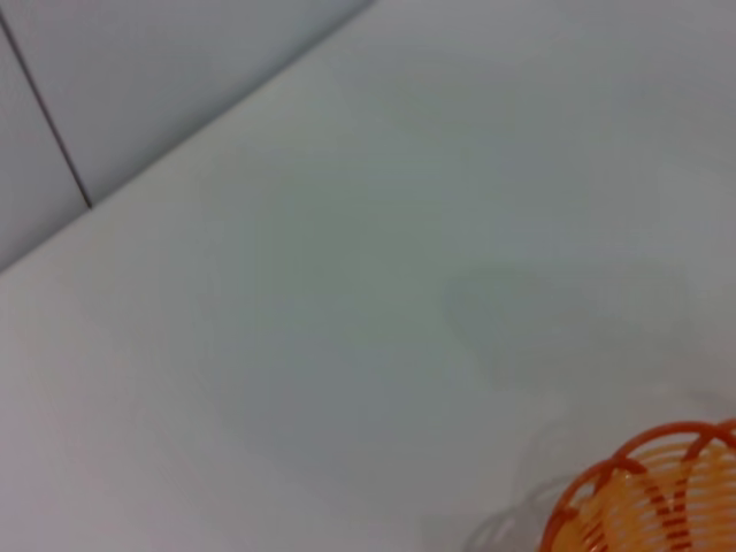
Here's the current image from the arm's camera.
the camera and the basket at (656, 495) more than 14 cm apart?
Yes
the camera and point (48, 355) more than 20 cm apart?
Yes
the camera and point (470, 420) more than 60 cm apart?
No
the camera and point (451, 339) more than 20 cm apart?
Yes
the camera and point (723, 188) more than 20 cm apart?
Yes
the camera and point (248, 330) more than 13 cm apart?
Yes
